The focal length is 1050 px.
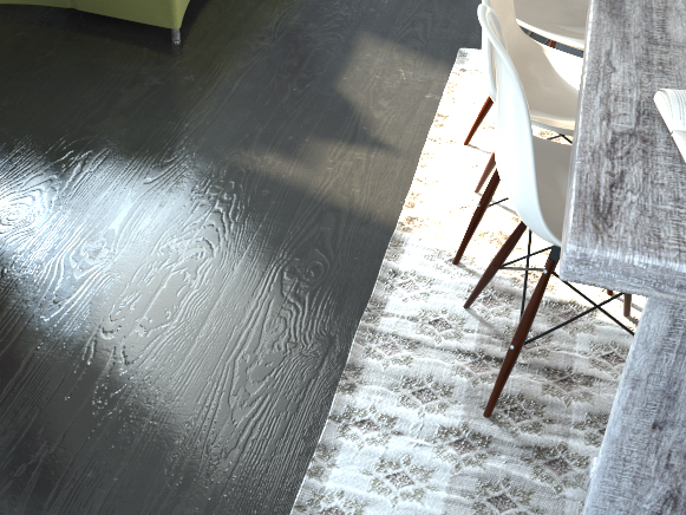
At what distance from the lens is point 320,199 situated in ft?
9.66

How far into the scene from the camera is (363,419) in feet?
7.17

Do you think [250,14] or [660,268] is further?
[250,14]

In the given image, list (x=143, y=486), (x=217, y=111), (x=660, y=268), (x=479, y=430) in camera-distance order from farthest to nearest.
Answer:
(x=217, y=111) > (x=479, y=430) > (x=143, y=486) > (x=660, y=268)

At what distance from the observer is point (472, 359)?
93.9 inches

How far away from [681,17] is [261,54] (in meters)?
1.94

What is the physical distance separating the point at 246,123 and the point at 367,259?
0.82m

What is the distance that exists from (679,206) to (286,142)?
6.18 ft

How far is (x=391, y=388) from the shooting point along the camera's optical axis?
7.49 ft

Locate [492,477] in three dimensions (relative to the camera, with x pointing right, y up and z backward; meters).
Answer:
(0.30, -0.44, -2.08)

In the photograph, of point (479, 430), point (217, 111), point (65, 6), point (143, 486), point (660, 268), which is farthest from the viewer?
point (65, 6)

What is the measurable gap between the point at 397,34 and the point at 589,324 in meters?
1.80

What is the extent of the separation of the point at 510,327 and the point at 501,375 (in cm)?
33

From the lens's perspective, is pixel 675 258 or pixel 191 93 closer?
pixel 675 258

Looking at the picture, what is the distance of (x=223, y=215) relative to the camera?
9.31 ft

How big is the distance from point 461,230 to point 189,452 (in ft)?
3.59

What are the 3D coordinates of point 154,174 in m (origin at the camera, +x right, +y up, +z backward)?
(-0.54, 0.24, -3.00)

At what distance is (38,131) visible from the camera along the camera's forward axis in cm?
316

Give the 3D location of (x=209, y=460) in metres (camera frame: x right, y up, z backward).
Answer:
(-0.27, -0.40, -2.07)

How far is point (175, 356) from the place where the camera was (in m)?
2.33

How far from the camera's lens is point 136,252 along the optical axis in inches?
105

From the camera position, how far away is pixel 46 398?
2179 millimetres

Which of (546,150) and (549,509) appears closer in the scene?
(549,509)
